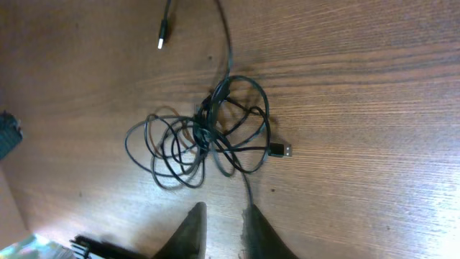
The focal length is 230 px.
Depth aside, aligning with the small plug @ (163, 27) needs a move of 3.3 inches to the left and 2.6 inches up.
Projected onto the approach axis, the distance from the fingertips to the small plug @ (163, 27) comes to 9.9 inches.
